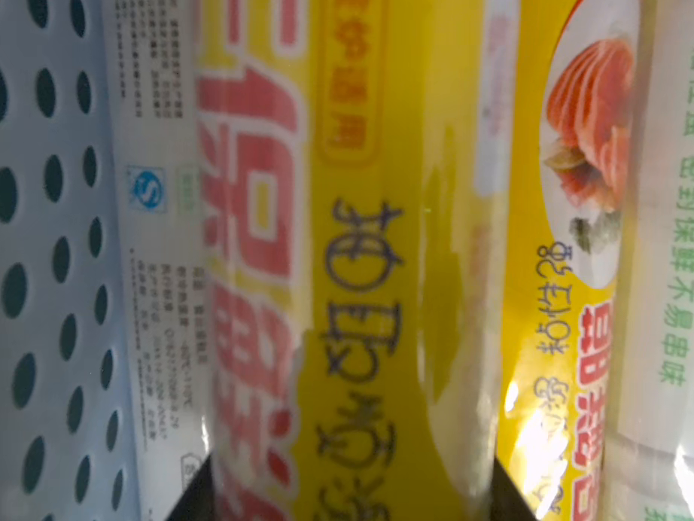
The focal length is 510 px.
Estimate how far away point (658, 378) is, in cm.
12.3
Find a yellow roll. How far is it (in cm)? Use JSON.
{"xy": [366, 148], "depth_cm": 5.6}
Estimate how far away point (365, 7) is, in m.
0.054
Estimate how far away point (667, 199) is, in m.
0.115
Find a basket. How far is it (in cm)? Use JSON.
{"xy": [13, 148], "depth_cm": 8.2}
